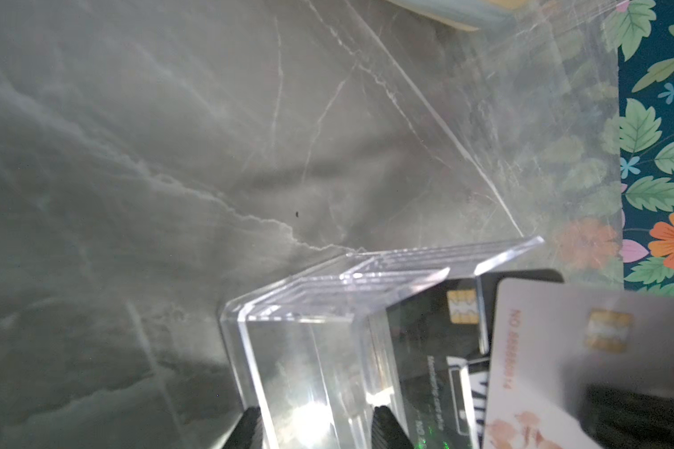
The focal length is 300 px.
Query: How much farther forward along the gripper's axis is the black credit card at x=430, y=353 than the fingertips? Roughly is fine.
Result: around 2 centimeters
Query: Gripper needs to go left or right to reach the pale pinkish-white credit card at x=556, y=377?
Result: right
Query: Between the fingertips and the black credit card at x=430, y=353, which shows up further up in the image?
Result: the black credit card at x=430, y=353
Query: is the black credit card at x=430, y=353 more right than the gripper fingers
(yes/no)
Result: yes
